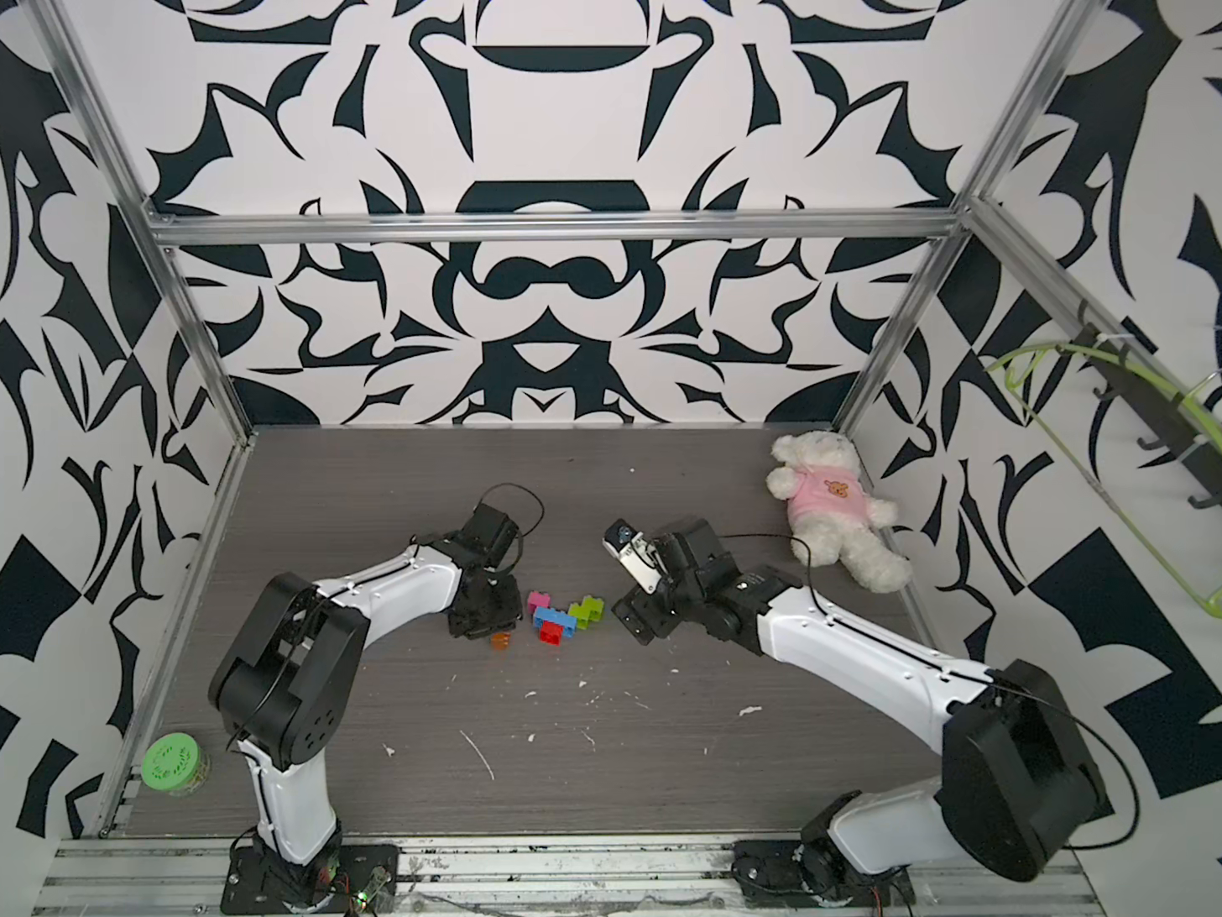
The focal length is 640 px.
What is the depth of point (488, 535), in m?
0.771
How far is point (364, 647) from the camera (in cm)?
51.3
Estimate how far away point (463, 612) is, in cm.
80.0
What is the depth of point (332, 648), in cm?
49.2
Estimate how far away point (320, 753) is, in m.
0.519
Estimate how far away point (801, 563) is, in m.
0.946
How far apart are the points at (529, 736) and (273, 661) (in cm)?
44.8
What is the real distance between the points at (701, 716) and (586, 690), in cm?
16.2
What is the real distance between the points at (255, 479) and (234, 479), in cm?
5.2
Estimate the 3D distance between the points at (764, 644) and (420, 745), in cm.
48.5
